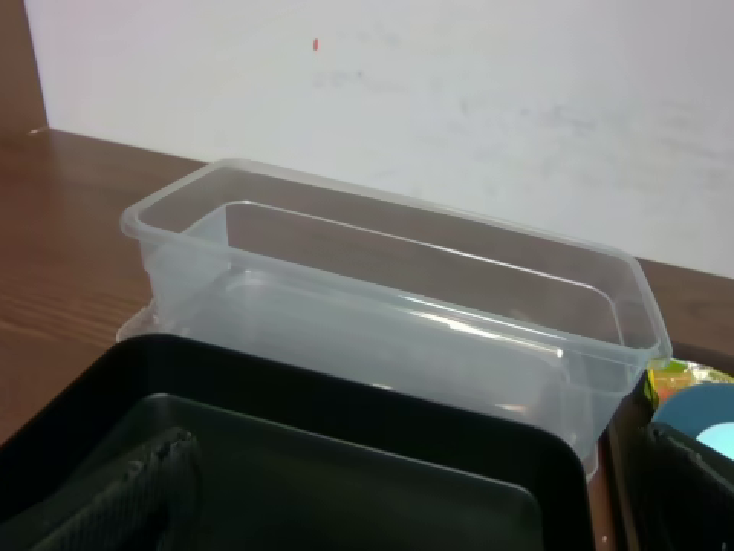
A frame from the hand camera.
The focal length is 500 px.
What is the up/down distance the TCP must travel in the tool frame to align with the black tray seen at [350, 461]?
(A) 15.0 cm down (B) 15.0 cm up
A

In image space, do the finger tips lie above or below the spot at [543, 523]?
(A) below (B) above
B

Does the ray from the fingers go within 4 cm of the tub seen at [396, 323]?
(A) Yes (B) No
B

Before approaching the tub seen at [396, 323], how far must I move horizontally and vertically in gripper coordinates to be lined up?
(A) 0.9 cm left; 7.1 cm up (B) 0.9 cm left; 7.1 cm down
B

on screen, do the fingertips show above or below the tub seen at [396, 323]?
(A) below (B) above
A

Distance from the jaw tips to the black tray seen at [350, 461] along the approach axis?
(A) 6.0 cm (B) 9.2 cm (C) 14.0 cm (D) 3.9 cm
C

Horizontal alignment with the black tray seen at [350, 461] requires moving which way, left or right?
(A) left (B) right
A

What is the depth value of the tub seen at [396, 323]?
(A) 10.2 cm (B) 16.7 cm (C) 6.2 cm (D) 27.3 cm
D

